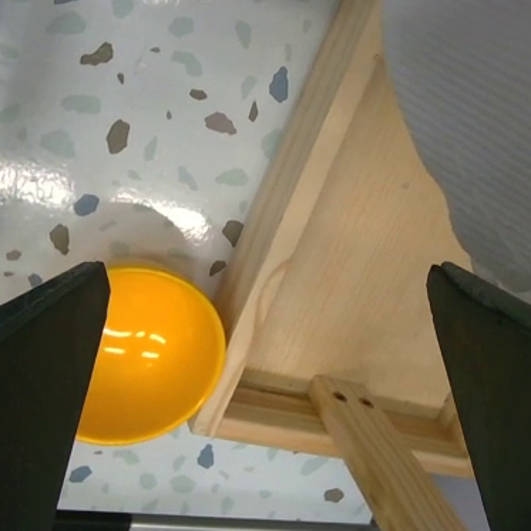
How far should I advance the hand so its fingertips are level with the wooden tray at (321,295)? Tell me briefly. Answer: The wooden tray: 11.9 cm.
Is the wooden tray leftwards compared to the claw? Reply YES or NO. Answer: NO
